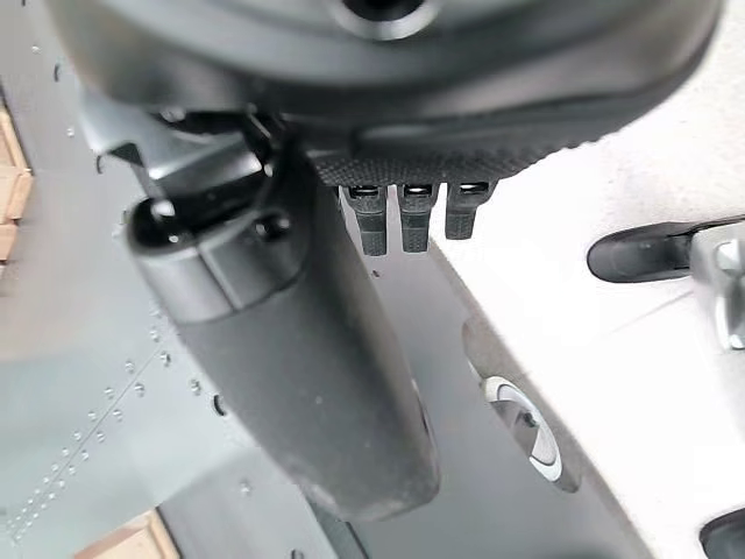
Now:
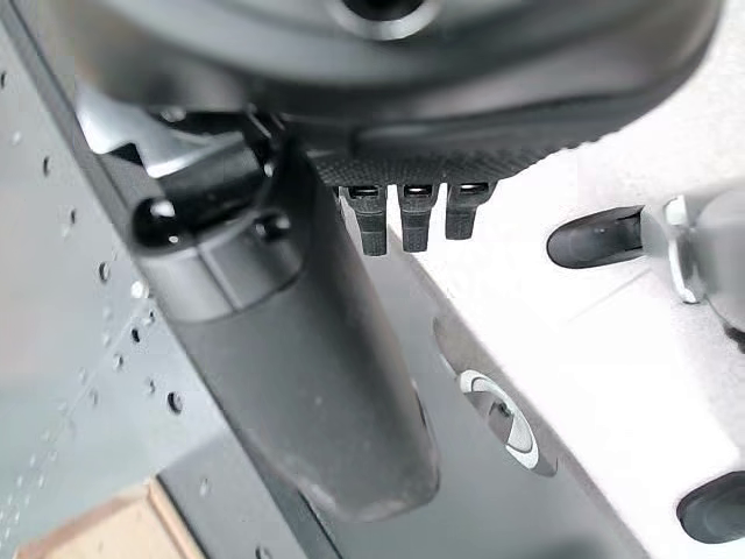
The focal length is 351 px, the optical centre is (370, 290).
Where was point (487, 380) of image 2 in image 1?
[512, 387]
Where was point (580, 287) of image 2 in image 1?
[618, 301]
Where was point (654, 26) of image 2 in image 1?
on the gripper
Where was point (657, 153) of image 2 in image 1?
[712, 167]
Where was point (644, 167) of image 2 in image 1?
[697, 181]
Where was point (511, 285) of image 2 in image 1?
[544, 295]
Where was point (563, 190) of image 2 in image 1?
[608, 200]
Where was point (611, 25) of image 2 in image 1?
on the gripper
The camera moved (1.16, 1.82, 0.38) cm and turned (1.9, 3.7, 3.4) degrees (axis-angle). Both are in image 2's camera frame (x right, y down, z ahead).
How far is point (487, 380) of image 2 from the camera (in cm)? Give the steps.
Match in image 1: (512, 387)
Lens distortion: small
With the camera's turn undone = (512, 387) rotated by (-1.9, -3.7, -3.4) degrees = (493, 389)
Parallax in y = 389 - 380 = 9 px, too small to triangulate
Estimated depth ≈ 54.4 cm
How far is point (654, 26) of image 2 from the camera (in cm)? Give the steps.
Match in image 1: it moves with the camera, so can't triangulate
Estimated depth ≈ 4.5 cm
